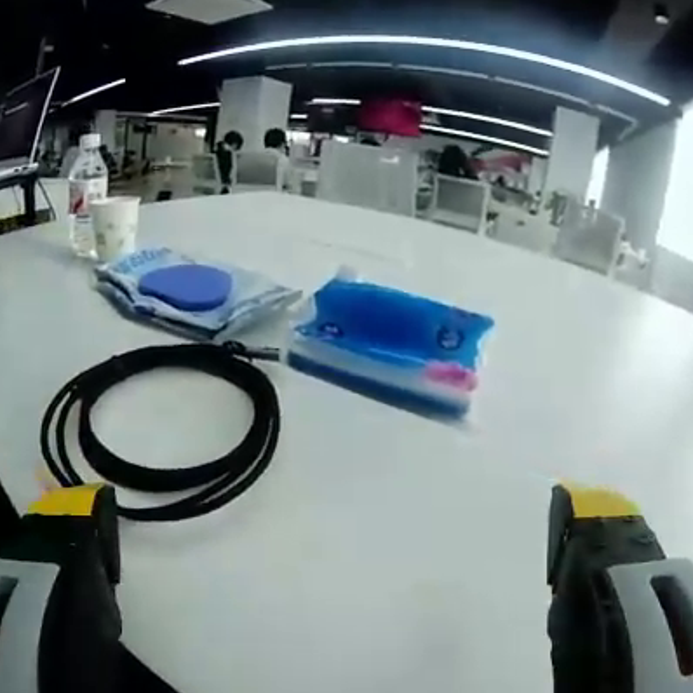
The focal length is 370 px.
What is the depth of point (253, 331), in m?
0.311
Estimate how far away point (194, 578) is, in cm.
11.5
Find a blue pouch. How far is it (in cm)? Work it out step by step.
Location: (403, 347)
Opposite edges: (307, 320), (476, 370)
Span in the image = sqrt((476 - 307)^2 + (370 - 320)^2) = 176 px
True span ≈ 12.7 cm
Depth = focal length * true span / span in the image = 370 * 12.7 / 176 = 26.7 cm
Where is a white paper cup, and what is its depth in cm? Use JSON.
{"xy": [115, 211], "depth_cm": 39.6}
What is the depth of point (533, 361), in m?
0.321
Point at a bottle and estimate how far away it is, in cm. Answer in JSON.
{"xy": [89, 171], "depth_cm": 40.4}
